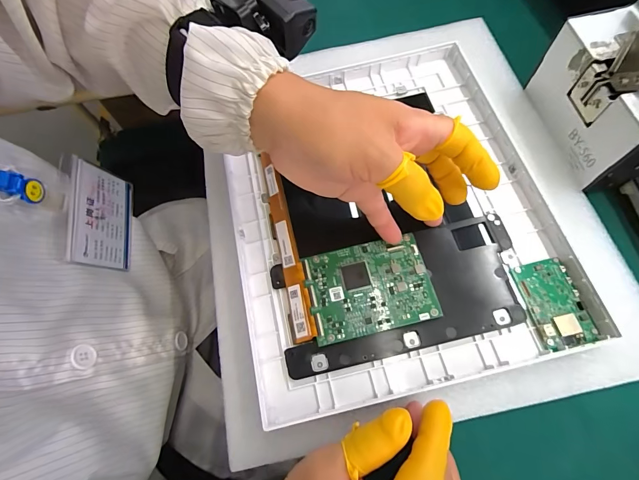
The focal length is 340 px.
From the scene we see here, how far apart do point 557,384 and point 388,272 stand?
14.0 centimetres

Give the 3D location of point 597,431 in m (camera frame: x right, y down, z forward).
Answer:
(0.193, 0.132, 0.232)

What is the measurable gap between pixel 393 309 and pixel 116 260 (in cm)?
27.0

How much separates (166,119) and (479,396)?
134.2 cm

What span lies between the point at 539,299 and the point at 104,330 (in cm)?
35.6

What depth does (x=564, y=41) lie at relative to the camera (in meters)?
0.281

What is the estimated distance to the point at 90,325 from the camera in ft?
0.917

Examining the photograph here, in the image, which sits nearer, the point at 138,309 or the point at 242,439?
the point at 242,439

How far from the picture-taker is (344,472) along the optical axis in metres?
0.188

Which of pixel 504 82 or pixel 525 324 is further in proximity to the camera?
pixel 504 82

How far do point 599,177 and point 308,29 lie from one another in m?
0.256

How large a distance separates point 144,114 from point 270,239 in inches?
47.01

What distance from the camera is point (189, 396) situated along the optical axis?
393mm

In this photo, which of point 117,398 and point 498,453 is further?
point 117,398

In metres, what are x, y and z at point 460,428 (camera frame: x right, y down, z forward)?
(0.098, 0.131, 0.234)

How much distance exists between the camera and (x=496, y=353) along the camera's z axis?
244 millimetres

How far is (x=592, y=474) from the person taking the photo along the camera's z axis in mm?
223

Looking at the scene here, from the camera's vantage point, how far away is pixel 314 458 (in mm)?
199

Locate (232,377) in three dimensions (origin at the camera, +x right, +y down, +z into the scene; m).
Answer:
(-0.065, 0.103, 0.252)

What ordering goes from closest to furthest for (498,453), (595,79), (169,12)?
(169,12) → (498,453) → (595,79)

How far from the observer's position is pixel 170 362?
337mm

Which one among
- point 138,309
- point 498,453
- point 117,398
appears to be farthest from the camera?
point 138,309

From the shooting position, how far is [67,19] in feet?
0.740
